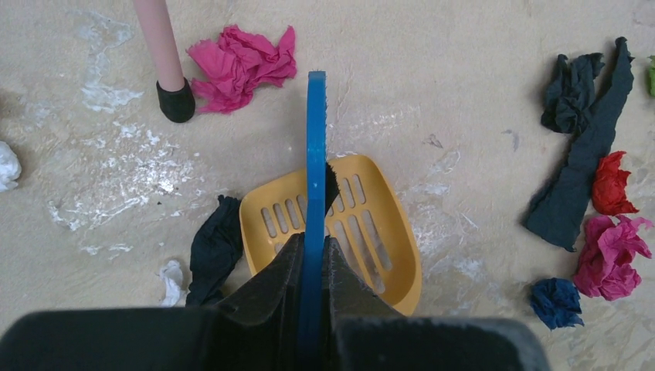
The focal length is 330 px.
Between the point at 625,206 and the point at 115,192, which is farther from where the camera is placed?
the point at 625,206

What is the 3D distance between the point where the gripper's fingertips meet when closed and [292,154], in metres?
0.10

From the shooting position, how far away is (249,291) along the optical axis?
0.09 meters

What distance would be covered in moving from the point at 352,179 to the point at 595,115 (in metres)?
0.21

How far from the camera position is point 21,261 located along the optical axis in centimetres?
19.7

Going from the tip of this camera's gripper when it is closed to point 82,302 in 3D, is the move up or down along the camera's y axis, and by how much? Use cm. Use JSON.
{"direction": "down", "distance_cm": 4.8}

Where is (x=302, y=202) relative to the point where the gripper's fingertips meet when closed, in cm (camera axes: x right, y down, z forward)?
(-1.3, -1.4, 7.9)

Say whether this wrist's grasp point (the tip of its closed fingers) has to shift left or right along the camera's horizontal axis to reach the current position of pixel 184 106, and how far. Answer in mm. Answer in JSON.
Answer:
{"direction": "left", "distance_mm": 79}

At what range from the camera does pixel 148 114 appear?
20.6cm

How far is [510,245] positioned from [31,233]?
0.34m

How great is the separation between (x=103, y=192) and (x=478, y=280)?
0.915 feet

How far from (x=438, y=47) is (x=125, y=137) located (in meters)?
0.22

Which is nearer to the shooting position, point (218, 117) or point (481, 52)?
point (218, 117)

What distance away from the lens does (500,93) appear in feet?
0.85

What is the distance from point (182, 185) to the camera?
0.701ft

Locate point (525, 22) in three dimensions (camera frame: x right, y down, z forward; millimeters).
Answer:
(152, -131, 259)

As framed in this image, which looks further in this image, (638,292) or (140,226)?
(638,292)

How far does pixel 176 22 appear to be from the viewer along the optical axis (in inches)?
8.07

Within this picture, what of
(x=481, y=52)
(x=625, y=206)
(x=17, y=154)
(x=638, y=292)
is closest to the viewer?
(x=17, y=154)

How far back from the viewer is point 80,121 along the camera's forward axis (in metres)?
0.20

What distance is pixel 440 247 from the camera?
0.26 metres

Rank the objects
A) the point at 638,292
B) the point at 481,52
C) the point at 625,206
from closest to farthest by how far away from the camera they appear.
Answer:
the point at 481,52, the point at 625,206, the point at 638,292

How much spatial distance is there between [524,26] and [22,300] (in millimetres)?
396

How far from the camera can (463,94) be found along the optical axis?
25.3 cm

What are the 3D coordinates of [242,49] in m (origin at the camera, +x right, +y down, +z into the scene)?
(-0.053, -0.082, 0.195)

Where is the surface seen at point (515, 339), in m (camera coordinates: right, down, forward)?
(0.018, 0.015, 0.032)

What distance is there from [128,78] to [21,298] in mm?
148
